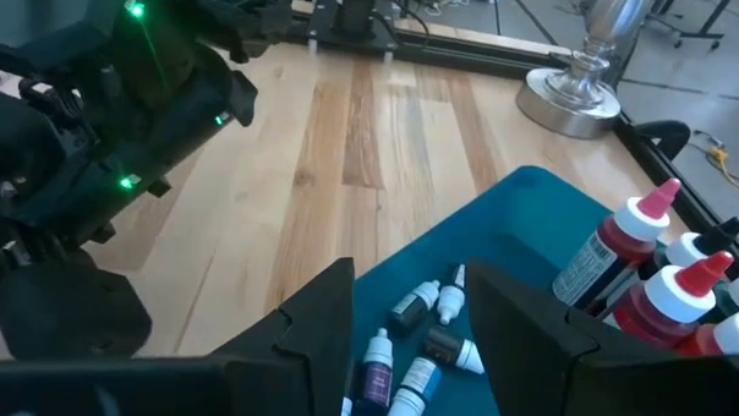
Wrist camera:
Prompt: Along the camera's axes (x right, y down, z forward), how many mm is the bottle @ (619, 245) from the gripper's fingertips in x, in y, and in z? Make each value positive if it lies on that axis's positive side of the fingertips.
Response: (149, 8, 145)

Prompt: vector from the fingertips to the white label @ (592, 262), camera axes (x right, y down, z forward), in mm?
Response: (141, 21, 162)

